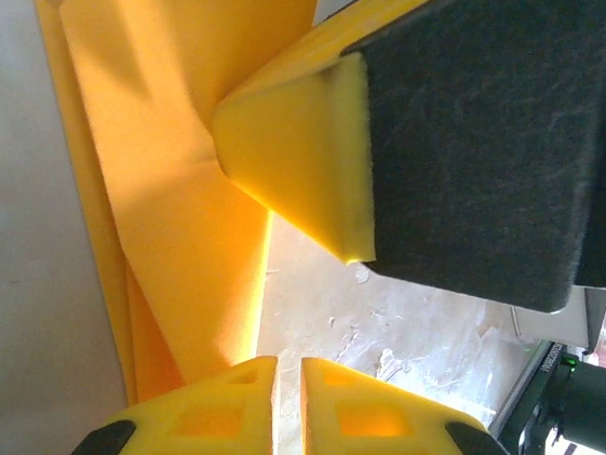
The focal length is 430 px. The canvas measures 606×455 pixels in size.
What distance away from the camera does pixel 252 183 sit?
0.280ft

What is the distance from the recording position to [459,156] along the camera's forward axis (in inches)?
2.41

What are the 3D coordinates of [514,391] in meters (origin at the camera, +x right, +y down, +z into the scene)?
(0.144, 0.111, 0.292)

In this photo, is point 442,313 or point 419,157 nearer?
point 419,157

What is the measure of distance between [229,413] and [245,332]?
0.04 meters

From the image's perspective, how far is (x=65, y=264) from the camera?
0.07 m

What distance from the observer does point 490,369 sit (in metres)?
0.25

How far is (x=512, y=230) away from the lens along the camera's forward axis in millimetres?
67

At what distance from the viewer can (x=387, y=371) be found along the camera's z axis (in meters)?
0.16

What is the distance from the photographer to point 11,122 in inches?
2.58

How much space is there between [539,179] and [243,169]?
5.2 cm

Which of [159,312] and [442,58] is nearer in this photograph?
[442,58]

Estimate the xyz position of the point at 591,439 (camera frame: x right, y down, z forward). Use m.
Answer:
(0.206, 0.151, 0.310)

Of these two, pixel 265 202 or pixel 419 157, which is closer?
pixel 419 157

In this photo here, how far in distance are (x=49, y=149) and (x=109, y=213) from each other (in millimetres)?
15

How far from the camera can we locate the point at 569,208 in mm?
64

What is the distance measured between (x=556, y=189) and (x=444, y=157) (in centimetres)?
1.7

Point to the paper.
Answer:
(155,176)
